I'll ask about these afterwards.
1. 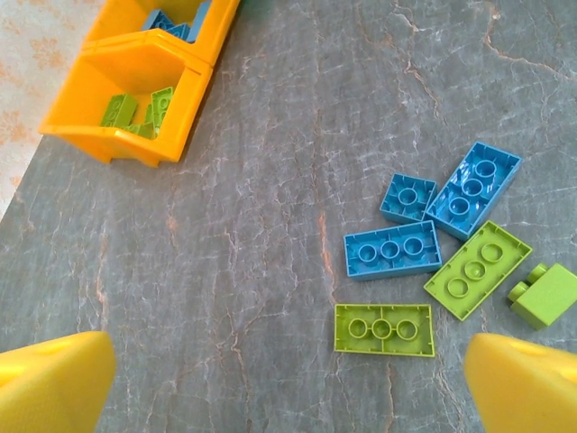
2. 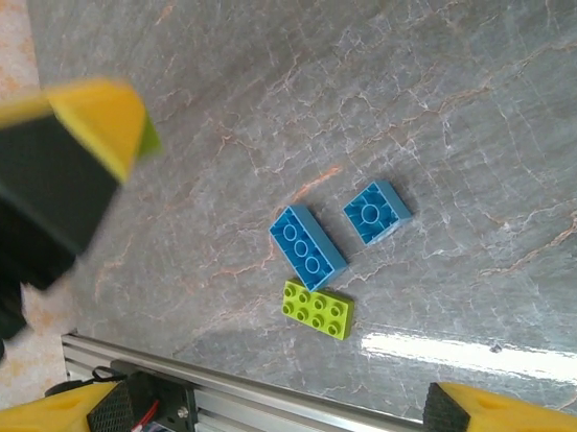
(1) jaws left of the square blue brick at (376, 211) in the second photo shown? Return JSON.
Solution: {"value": true}
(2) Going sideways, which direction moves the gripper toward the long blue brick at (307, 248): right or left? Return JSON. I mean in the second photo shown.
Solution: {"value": "right"}
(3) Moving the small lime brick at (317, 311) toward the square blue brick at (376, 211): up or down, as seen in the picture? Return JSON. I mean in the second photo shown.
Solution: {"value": "up"}
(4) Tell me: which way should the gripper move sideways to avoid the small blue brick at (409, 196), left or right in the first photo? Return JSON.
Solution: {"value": "left"}
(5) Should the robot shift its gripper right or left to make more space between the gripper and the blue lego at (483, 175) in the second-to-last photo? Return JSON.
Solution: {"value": "left"}
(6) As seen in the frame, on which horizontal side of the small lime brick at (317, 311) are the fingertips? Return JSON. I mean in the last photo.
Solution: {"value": "left"}
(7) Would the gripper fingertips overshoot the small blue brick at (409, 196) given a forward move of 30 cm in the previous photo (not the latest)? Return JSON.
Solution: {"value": true}
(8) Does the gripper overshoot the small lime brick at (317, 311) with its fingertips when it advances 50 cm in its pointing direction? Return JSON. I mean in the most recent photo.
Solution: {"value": true}
